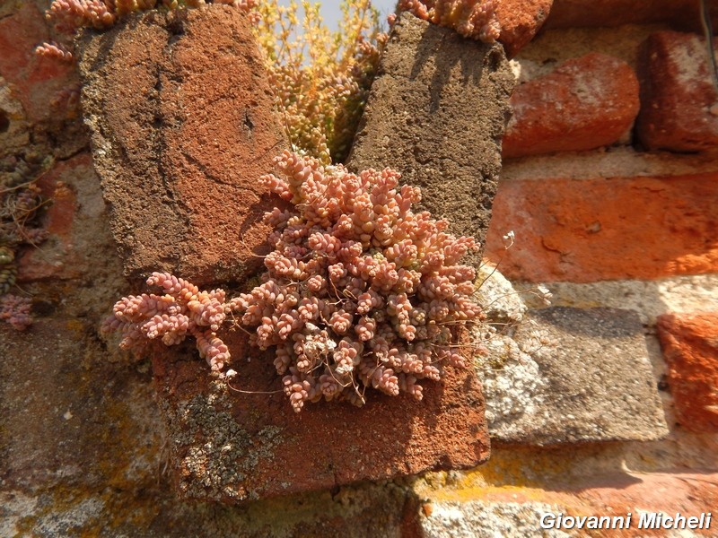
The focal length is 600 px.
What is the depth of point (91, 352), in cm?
27.3
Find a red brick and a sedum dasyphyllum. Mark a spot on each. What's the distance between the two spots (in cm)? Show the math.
Red brick: at (306, 434), depth ≈ 23.2 cm
Sedum dasyphyllum: at (333, 289), depth ≈ 23.6 cm
Gap in the image plane ≈ 5.7 cm
Depth gap = 23.6 - 23.2 = 0.4 cm
Total distance = √(gap in the image plane² + depth gap²) = √(5.7² + 0.4²) = 5.7 cm
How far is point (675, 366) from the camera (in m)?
0.268
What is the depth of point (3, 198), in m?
0.288
